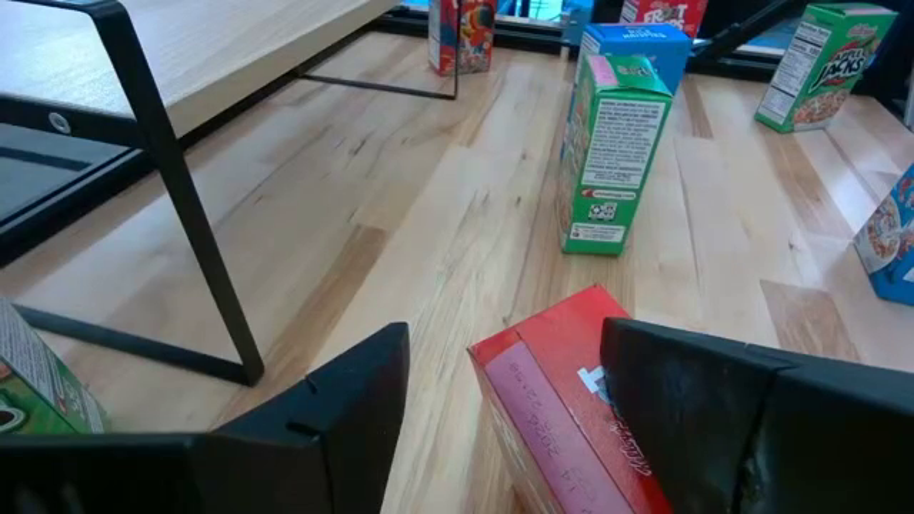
tcp to the blue cereal box at <883, 242> along the approach axis, how far
Answer in m. Answer: 0.221 m
So is the blue cereal box at <883, 242> left of the fingers, or right of them? Answer: Right
